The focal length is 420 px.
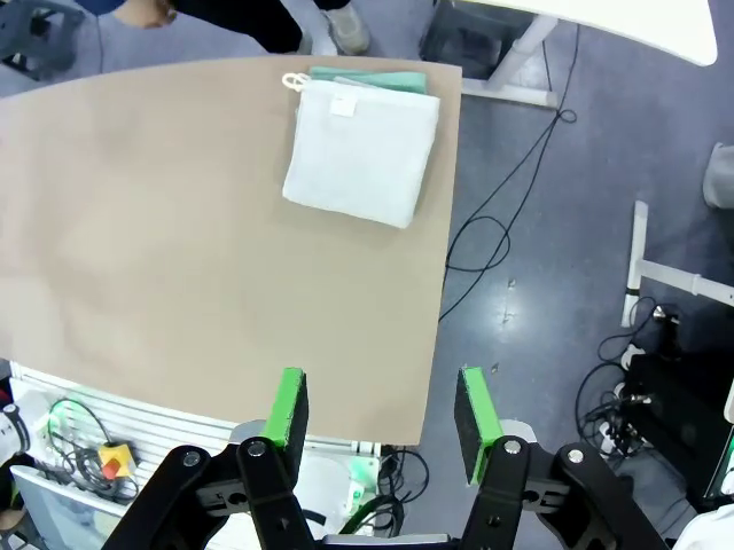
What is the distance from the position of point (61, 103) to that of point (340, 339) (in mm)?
697

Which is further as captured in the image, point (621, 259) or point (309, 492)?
point (621, 259)

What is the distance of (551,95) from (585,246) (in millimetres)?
584

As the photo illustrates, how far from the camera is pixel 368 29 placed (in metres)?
1.349

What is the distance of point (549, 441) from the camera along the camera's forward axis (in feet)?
5.193

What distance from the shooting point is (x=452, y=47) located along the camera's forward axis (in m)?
1.340

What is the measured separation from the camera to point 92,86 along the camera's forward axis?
58.0 cm

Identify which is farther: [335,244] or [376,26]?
[376,26]

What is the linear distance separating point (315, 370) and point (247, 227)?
245 millimetres

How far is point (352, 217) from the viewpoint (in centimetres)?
59.4

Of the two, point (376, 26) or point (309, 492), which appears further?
point (376, 26)

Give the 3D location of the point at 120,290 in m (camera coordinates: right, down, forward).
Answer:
(-0.432, 0.013, 0.639)

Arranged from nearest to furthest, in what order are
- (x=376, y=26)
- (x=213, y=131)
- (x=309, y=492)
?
(x=213, y=131) < (x=309, y=492) < (x=376, y=26)

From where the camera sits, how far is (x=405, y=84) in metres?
0.525

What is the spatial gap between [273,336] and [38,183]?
1.881ft

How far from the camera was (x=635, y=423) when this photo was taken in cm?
128.5

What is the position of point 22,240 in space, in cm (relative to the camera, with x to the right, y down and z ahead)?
(-71.2, -8.9, 63.9)

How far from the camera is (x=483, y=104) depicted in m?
1.377

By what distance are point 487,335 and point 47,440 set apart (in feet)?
4.918

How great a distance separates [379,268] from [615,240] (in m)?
1.262

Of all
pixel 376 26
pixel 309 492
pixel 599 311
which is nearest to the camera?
pixel 309 492

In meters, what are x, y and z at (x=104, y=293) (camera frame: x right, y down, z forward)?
(-0.473, 0.019, 0.643)

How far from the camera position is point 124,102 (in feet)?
1.913
